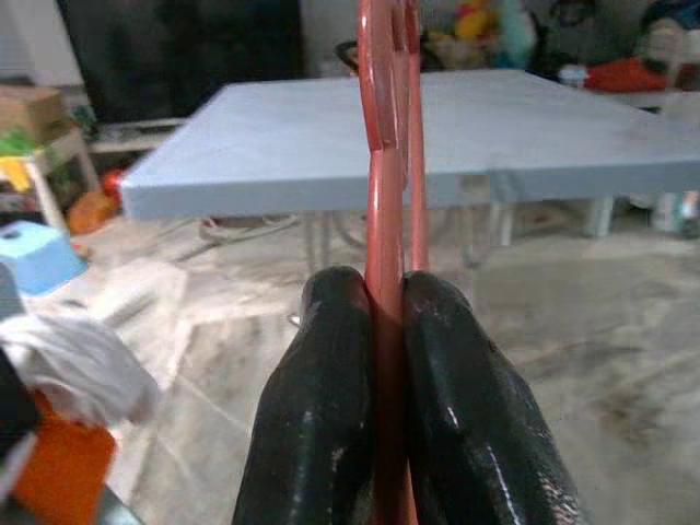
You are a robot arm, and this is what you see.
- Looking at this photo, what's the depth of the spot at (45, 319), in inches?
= 17.8
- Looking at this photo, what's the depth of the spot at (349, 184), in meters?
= 0.472
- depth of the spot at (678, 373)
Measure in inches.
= 45.7
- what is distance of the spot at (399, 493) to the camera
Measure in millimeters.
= 74
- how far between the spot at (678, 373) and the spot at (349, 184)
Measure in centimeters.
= 115.3
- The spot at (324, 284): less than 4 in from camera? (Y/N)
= Y.
